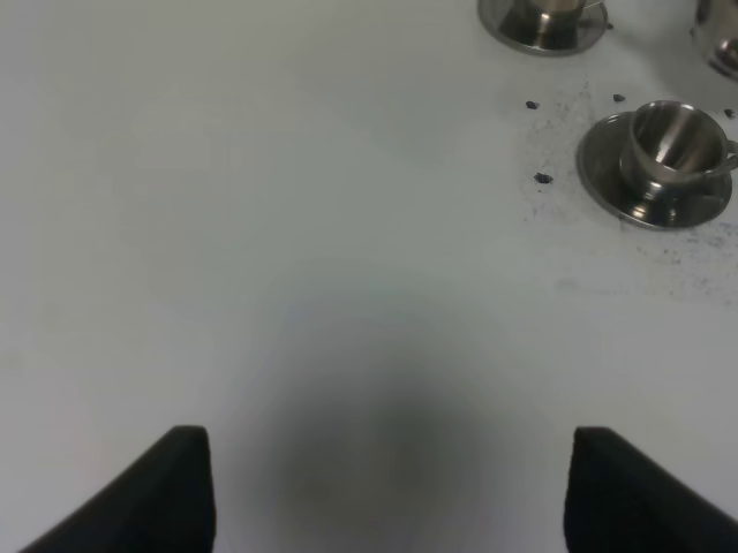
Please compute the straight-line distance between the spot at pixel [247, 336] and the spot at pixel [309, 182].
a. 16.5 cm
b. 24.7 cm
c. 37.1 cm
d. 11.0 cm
d
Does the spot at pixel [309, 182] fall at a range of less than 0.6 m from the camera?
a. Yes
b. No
a
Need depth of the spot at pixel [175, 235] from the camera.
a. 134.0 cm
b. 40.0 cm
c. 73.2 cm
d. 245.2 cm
b
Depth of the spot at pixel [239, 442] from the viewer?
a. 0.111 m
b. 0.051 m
a
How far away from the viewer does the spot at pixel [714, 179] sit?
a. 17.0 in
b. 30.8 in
a
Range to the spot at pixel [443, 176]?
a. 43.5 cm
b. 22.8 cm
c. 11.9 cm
a
